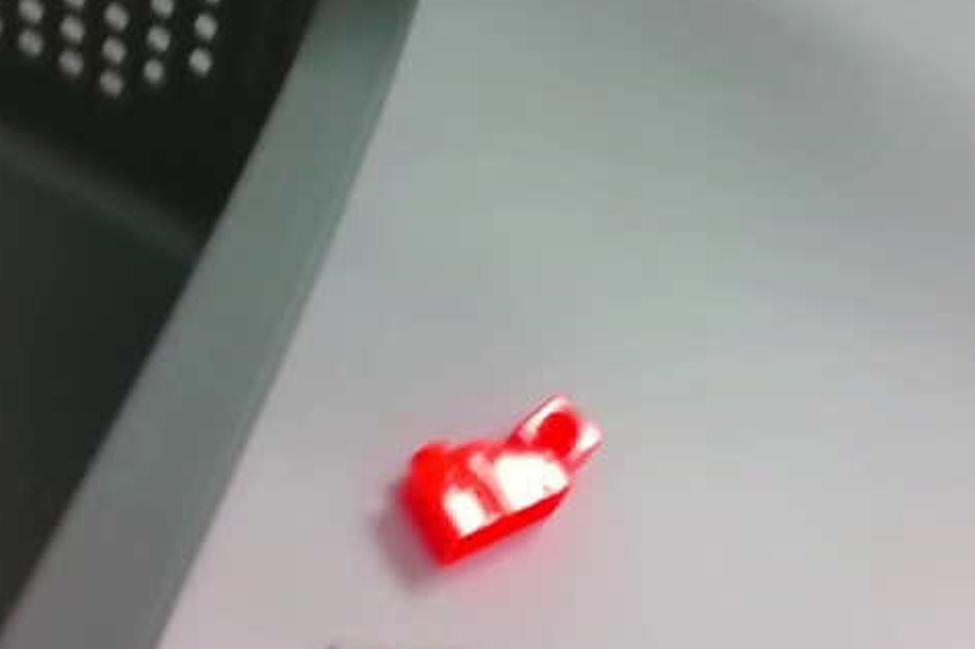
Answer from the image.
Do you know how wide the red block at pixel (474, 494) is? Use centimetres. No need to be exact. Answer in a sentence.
The span of the red block at pixel (474, 494) from edge to edge is 2 cm.
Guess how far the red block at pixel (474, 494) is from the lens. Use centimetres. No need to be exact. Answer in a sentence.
The depth of the red block at pixel (474, 494) is 27 cm.
